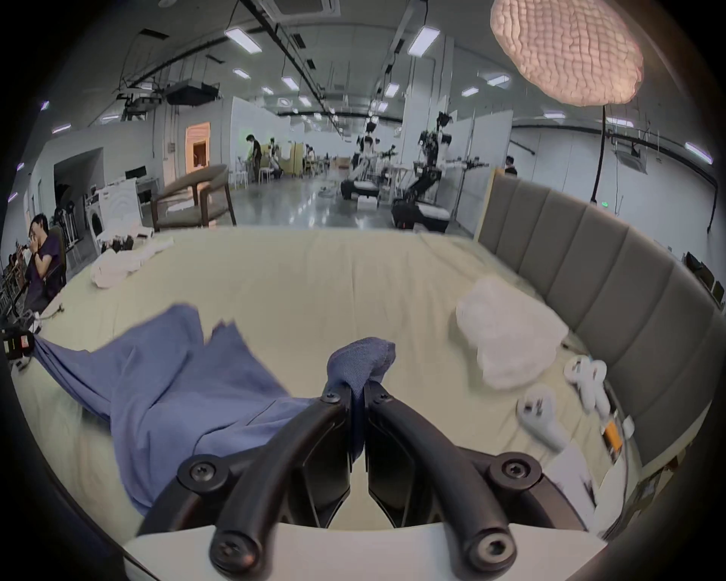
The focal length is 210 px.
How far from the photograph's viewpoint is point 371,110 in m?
5.297

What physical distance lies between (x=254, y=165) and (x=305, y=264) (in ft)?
22.390

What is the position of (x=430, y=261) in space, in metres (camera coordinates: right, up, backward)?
(0.221, 0.098, -0.676)

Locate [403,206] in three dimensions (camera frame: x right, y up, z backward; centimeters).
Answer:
(46.2, 97.2, -231.6)

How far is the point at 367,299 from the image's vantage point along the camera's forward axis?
0.472 meters

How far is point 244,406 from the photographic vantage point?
22.3 centimetres

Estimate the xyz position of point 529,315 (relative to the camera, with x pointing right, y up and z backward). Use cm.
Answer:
(35.4, -5.1, -36.7)

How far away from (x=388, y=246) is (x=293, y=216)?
2.515 m

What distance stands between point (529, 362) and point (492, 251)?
2.113 feet

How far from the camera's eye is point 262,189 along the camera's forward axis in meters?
4.705

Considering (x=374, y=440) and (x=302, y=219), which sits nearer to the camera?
(x=374, y=440)

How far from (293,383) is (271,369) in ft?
0.144

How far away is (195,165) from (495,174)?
323.22 inches

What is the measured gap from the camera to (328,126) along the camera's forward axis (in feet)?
18.310

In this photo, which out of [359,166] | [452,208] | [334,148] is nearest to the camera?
[452,208]

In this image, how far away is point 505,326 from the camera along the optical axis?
0.331 meters

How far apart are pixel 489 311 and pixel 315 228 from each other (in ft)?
2.336

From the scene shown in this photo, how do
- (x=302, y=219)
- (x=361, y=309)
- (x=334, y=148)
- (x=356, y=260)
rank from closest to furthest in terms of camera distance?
(x=361, y=309) → (x=356, y=260) → (x=302, y=219) → (x=334, y=148)

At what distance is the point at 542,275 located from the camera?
53.9 centimetres

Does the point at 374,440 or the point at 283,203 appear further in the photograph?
the point at 283,203

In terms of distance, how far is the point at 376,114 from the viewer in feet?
17.608

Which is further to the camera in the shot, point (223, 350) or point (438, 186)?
point (438, 186)

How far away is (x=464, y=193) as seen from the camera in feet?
9.164
